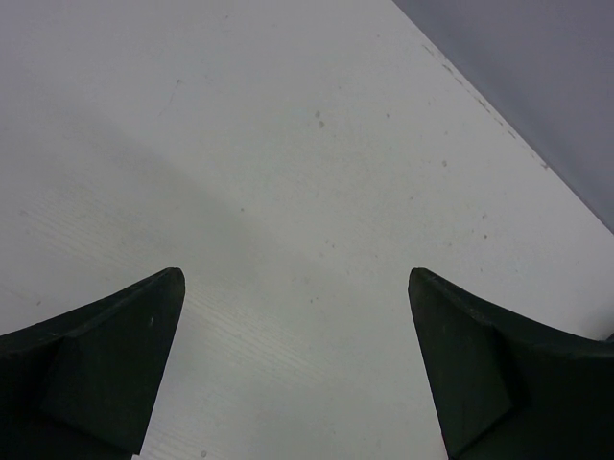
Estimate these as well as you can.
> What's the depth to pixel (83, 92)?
0.283 m
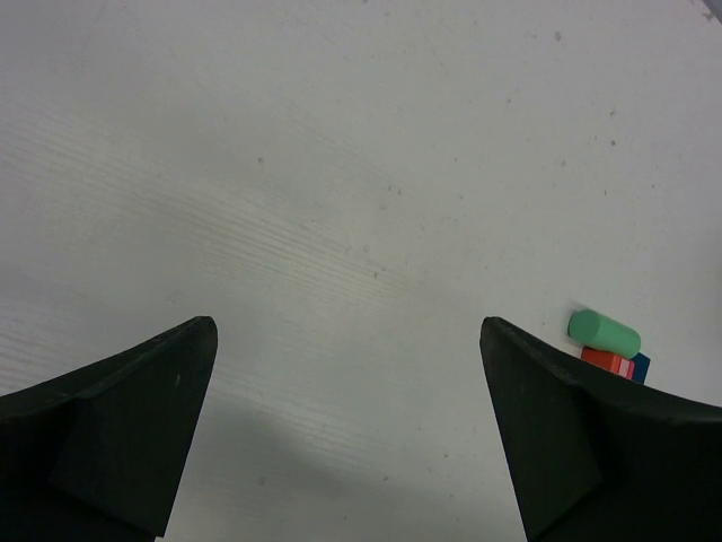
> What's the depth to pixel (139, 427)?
0.100 m
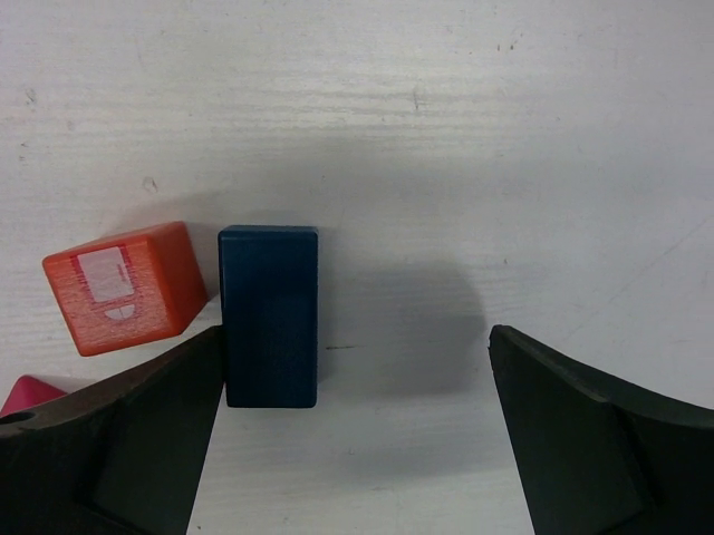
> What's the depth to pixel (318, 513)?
0.172 m
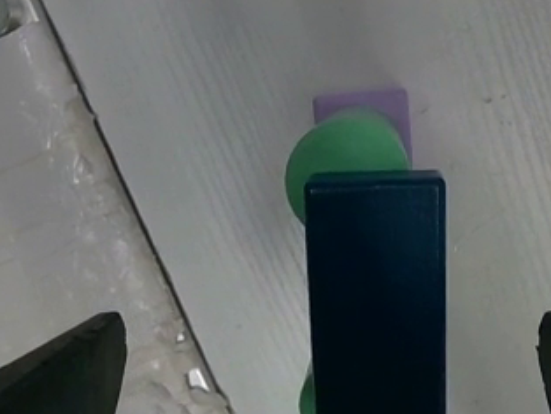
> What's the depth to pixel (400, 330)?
0.148 m
